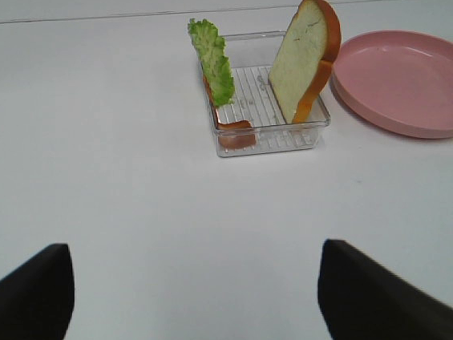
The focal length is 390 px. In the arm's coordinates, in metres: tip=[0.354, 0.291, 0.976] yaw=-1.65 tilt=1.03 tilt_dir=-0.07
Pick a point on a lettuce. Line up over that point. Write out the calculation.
Lettuce: pixel (208, 42)
Going straight down, the gripper lands: below the image
Gap right in the image ≈ 0.019 m
Gap up in the image ≈ 0.390 m
Image right, in the arm's axes = (cos(yaw), sin(yaw)) = (cos(-1.65), sin(-1.65)) = (-0.079, -0.997)
Image up, in the arm's axes = (-sin(yaw), cos(yaw)) = (0.997, -0.079)
Move = gap right × image right + gap up × image up = 0.019 × (-0.079, -0.997) + 0.390 × (0.997, -0.079) = (0.387, -0.050) m
Target = tip + move = (0.354, 0.291) + (0.387, -0.050) = (0.741, 0.241) m
Length of the move = √(0.387² + (-0.050)²) = 0.390 m
Lined up to begin with (within 0.02 m)? 0.390 ≥ 0.02, so no
